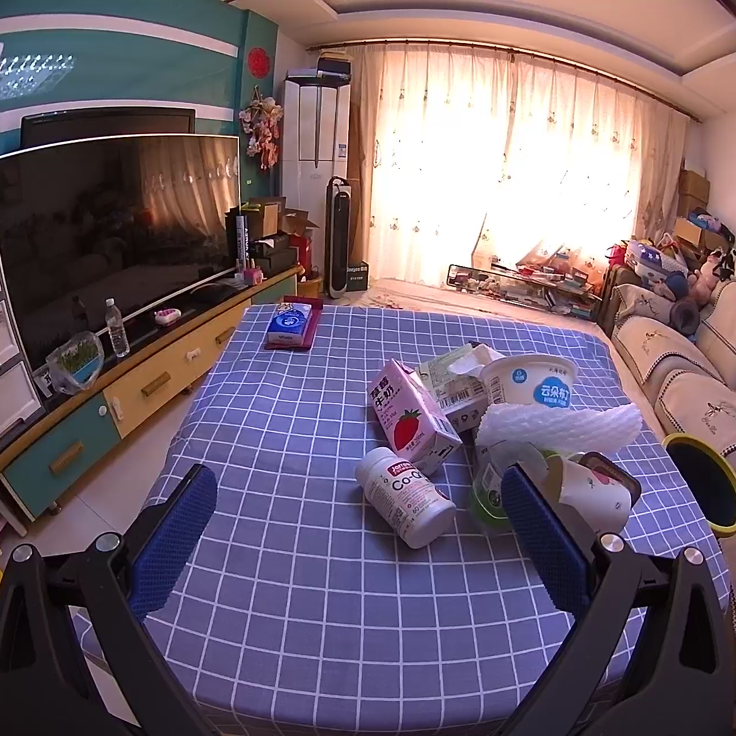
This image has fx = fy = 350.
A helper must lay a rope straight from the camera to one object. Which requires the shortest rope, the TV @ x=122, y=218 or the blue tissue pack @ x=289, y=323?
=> the blue tissue pack
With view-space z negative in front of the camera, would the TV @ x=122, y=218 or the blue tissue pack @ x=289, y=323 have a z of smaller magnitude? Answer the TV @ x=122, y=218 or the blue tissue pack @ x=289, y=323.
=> the blue tissue pack
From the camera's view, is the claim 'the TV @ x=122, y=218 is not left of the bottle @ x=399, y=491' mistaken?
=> yes
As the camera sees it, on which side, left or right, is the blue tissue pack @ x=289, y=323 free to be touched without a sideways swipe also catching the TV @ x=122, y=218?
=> right
